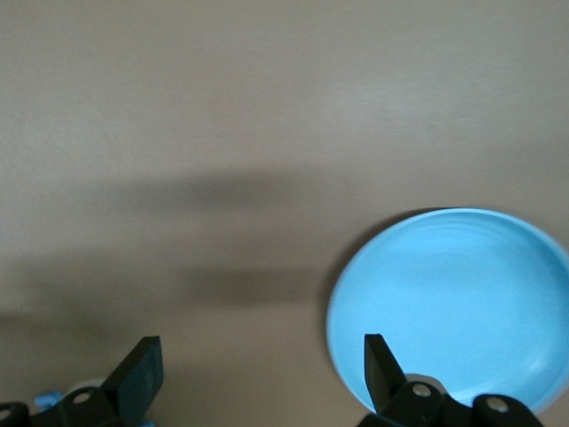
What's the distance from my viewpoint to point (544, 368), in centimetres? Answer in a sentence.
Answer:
The range from the camera to point (544, 368) is 28.1 centimetres.
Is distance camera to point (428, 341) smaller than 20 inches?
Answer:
Yep
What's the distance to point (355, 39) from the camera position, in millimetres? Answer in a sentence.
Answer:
Point (355, 39) lies at roughly 261 millimetres from the camera.
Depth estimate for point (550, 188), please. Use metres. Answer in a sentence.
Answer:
In camera coordinates, point (550, 188) has a depth of 0.269 metres.
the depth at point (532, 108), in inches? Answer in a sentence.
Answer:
Point (532, 108) lies at roughly 10.2 inches from the camera.
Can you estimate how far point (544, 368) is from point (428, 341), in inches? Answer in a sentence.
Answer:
The straight-line distance between point (428, 341) and point (544, 368) is 3.6 inches.
